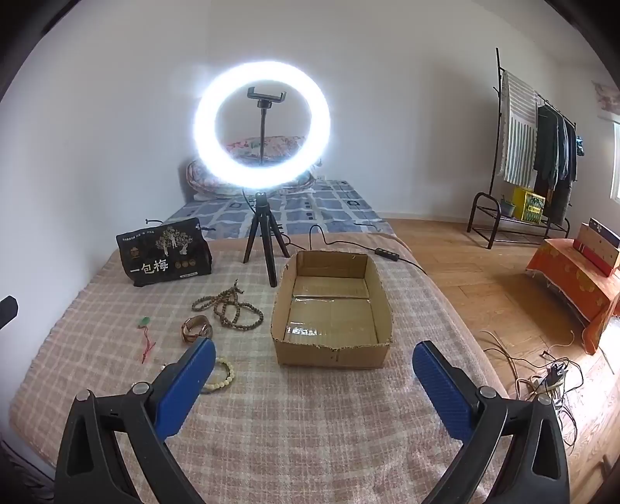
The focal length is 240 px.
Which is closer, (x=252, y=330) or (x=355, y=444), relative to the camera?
(x=355, y=444)

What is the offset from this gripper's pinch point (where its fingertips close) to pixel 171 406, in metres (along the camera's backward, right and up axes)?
(0.067, -0.050, -0.011)

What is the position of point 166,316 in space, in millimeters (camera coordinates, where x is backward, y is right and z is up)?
(-422, -302, -99)

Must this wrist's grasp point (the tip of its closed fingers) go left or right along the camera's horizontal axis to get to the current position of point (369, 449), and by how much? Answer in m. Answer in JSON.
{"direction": "right", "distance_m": 0.069}

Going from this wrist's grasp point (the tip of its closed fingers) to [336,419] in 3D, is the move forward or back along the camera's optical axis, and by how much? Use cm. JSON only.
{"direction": "forward", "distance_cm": 13.6}

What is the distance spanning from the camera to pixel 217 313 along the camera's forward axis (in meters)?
0.42

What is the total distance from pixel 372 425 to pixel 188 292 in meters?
0.46

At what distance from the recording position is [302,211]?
3.342 ft

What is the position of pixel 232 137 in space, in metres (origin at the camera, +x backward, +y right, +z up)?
(-1.470, -0.576, 0.957)

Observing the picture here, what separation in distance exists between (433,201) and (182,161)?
6.396 ft

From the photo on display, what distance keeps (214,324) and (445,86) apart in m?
2.21

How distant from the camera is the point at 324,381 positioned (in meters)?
0.32

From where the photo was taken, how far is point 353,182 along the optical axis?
5.778 feet

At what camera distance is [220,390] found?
29.6cm

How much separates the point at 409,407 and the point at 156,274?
60.5cm

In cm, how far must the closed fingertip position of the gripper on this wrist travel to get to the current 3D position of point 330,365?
22.5

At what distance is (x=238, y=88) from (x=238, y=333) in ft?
1.49

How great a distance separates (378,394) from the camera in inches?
11.55

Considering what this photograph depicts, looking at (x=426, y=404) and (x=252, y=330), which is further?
(x=252, y=330)

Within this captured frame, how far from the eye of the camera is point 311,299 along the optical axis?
1.552ft

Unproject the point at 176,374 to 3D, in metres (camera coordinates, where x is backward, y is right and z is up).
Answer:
(-0.072, -0.050, -0.039)

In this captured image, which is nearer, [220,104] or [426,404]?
[426,404]

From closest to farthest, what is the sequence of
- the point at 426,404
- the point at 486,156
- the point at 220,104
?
the point at 426,404, the point at 220,104, the point at 486,156

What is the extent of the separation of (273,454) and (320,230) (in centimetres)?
70.8

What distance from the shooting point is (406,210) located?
1.90 metres

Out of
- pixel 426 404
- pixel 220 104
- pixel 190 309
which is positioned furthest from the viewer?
pixel 190 309

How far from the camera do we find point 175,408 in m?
0.06
